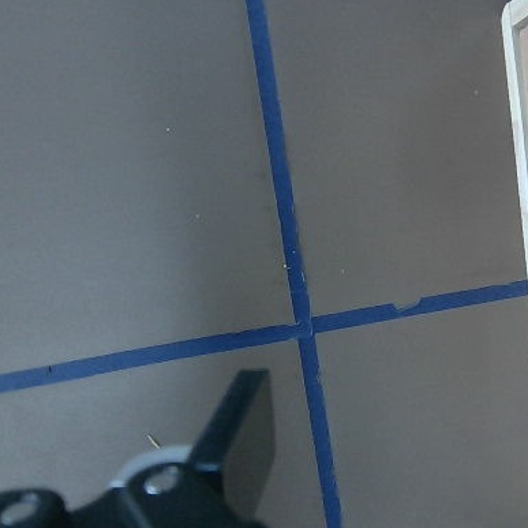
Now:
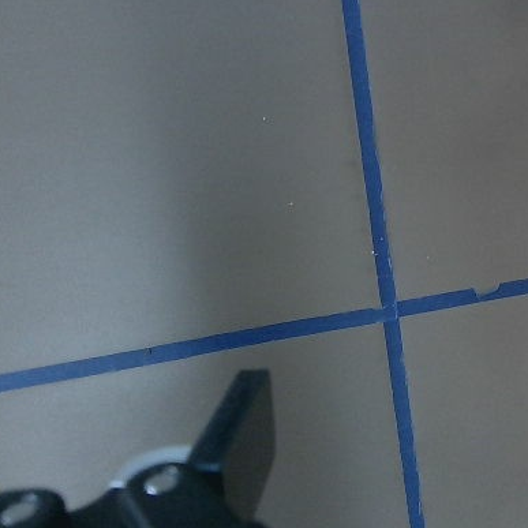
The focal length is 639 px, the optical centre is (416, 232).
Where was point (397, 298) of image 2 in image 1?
[312, 313]
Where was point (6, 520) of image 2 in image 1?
on the gripper
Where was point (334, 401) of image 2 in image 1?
hidden
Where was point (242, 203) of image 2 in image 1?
[146, 217]
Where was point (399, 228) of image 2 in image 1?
[312, 241]
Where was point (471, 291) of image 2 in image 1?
[390, 306]
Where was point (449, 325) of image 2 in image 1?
[368, 341]
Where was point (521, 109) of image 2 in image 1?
[437, 119]
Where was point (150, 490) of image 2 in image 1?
on the gripper
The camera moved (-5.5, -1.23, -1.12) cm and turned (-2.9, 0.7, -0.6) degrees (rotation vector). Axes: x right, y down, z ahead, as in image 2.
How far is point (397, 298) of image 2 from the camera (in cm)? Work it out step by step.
Same point in image 1: (312, 313)
Lens distortion: small
With the camera's turn undone = (312, 313) rotated by (2.9, -0.7, 0.6) degrees = (304, 279)
Shift in x = 304 - 397 = -93 px
Pixels from centre = 304 - 416 = -112 px
Depth = (focal length * move right - pixels from centre * move ahead) / shift = (639 * (-5.5) - (-112) * (-1.12)) / (-93) = (-3514.5 - 125.44) / (-93) = -3639.94 / (-93) = 39.1 cm
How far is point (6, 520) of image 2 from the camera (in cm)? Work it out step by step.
Same point in image 1: it moves with the camera, so can't triangulate
Estimated depth ~ 9.0 cm
